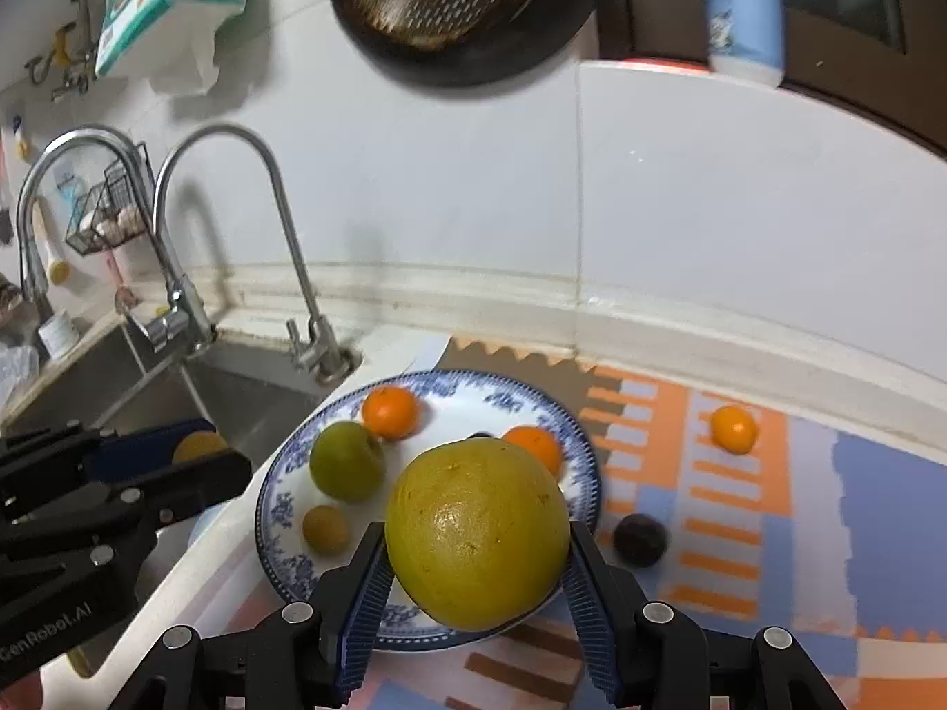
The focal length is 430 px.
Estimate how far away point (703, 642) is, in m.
0.063
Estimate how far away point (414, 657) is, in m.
0.183
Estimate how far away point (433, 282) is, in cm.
39.5
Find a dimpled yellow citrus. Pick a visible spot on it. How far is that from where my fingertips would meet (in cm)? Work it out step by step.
Where the fingertips would meet: at (479, 533), depth ~ 12.9 cm
Dimpled yellow citrus: at (477, 536), depth ~ 8.5 cm
Forward = object depth - fingertip depth = 8.5 - 12.9 = -4.4 cm
Right of the fingertips ~ -0.1 cm
Down from the fingertips ~ -1.2 cm
Total distance = sqrt(forward**2 + right**2 + down**2) = sqrt((-4.4)**2 + (-0.1)**2 + (-1.2)**2) = 4.6 cm
